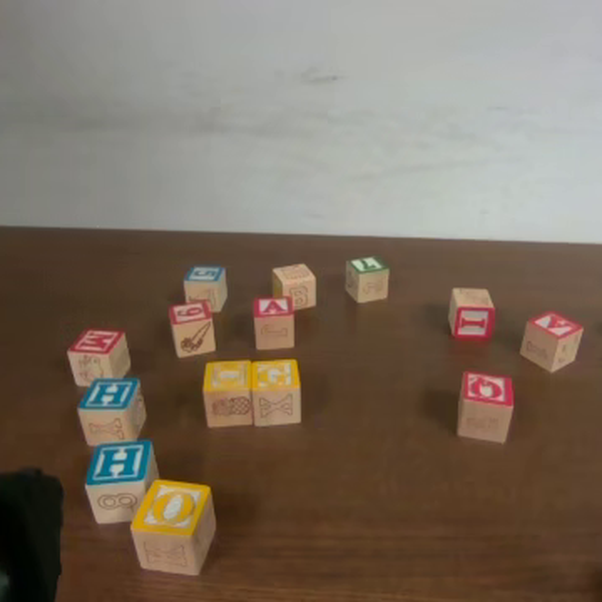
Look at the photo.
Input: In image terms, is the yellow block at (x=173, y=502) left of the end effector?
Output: yes
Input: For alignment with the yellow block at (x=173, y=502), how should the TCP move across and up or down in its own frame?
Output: Move the gripper 7.5 cm to the left and 13.1 cm down.
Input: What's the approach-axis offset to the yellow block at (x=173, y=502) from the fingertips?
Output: Roughly 12.3 cm ahead of the tips.
